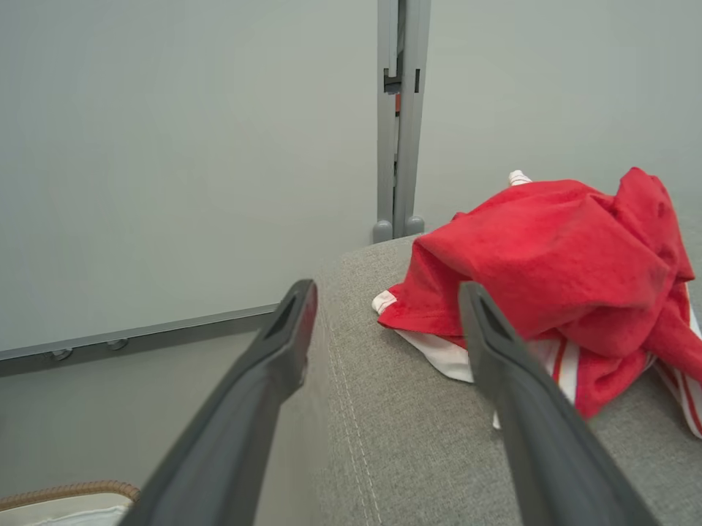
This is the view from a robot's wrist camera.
The distance from the camera to the point at (262, 96) is 53.4 centimeters.
The difference in camera distance, the point at (346, 50) minus the point at (657, 410), is 32.7 centimeters.
Relative to the camera, the point at (654, 494) sits at a depth of 16.5 centimeters.
The camera depth at the point at (139, 180) is 55.9 centimeters.
The point at (675, 328) sits 17.6 centimeters from the camera.
